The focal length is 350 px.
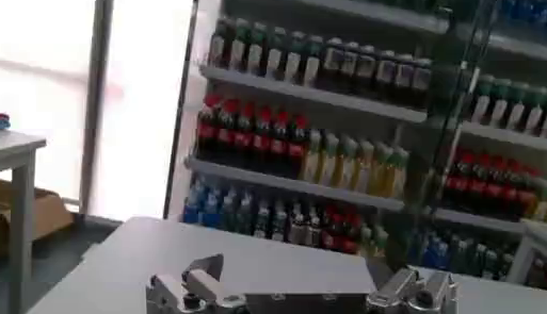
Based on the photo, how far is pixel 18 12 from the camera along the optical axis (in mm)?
1898

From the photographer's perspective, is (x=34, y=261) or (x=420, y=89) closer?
(x=420, y=89)

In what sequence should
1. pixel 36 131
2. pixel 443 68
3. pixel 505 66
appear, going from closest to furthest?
1. pixel 443 68
2. pixel 505 66
3. pixel 36 131

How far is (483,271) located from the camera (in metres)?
1.437

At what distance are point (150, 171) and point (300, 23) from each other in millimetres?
1151

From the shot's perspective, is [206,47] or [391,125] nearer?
[206,47]

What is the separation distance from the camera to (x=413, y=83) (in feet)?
4.541

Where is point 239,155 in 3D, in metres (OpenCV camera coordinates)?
(-0.134, -0.003, 1.390)

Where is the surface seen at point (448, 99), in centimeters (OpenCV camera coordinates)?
(62.2, -20.4, 125.5)

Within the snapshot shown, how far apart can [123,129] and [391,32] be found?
1472mm

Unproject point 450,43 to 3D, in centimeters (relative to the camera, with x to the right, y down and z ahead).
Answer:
(65.9, -42.4, 132.2)

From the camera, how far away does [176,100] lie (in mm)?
1967

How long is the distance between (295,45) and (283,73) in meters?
0.115

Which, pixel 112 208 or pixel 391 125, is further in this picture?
pixel 112 208

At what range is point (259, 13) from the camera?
5.287ft

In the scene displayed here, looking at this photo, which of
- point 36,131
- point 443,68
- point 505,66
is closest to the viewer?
point 443,68

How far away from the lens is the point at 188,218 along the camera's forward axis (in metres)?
1.393

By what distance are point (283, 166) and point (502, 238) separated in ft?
3.616

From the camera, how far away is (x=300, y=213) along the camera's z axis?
4.761ft

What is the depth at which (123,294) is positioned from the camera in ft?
1.316

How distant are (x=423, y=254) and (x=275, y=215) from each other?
590 millimetres

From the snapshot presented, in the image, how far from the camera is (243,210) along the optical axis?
1.381 meters

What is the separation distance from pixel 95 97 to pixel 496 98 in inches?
75.68
